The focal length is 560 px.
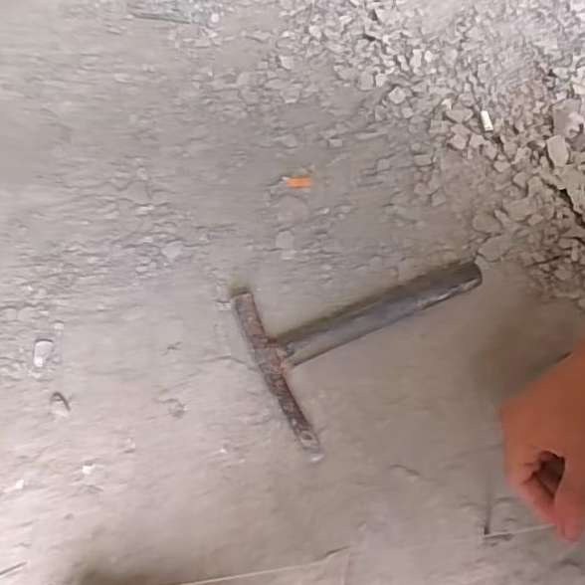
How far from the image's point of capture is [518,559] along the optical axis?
45.9 cm

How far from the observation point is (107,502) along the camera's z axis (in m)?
0.470

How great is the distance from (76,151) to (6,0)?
276 millimetres

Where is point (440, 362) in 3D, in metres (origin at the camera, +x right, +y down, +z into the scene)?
(0.141, 0.067, 0.538)

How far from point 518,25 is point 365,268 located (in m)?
0.434

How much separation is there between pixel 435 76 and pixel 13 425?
604mm

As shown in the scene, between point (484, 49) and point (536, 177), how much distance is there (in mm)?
212

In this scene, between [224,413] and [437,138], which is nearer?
[224,413]

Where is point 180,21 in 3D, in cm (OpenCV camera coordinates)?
(-14.5, -35.2, 73.3)

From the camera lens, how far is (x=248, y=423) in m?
0.504

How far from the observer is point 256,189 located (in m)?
0.618

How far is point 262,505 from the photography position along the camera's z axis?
1.541ft

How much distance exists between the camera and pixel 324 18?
734mm

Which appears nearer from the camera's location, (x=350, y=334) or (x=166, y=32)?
(x=350, y=334)

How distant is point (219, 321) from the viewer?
550 mm

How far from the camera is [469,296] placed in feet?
1.856

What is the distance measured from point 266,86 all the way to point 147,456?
448 mm

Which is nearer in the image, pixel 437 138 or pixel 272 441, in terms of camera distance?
pixel 272 441

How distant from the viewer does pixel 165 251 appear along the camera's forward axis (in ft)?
1.902

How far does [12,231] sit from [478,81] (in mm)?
566

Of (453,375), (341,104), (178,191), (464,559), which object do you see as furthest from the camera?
(341,104)

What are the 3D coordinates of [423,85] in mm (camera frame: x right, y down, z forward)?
(159, -251, 684)

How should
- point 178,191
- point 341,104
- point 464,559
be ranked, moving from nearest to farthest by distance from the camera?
point 464,559
point 178,191
point 341,104
